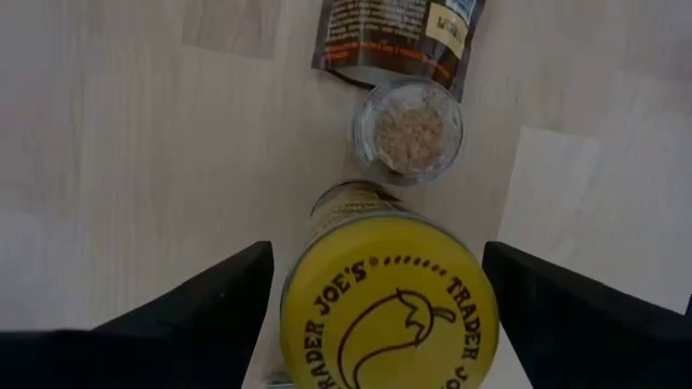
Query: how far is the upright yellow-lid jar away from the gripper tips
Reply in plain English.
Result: About 1.5 in from the upright yellow-lid jar.
